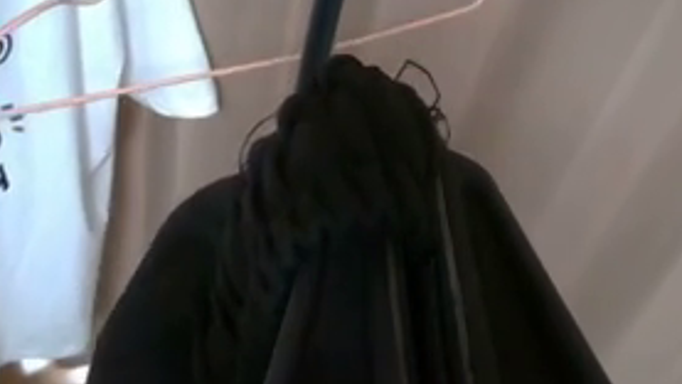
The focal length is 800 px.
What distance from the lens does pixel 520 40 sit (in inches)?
32.29

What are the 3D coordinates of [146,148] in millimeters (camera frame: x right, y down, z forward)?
(-245, -53, 1018)

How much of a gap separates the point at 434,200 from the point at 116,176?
3.346 feet

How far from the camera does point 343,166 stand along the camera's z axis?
0.370ft

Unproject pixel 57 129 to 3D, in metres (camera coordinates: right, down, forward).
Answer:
(-0.296, -0.065, 0.842)

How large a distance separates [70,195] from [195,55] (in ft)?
0.727

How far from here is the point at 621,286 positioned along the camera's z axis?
963 millimetres

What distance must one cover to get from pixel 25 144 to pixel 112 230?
349 mm

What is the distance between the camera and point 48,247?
3.129 ft

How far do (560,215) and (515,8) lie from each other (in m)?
0.257

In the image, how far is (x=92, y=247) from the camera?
3.257 ft

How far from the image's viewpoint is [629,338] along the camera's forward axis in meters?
0.996

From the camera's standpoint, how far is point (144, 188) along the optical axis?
107.6 cm

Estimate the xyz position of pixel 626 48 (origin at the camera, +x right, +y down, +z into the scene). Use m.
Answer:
(0.275, -0.138, 0.776)

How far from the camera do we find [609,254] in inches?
37.03

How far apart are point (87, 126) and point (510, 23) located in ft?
1.497

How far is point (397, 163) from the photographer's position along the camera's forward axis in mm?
113
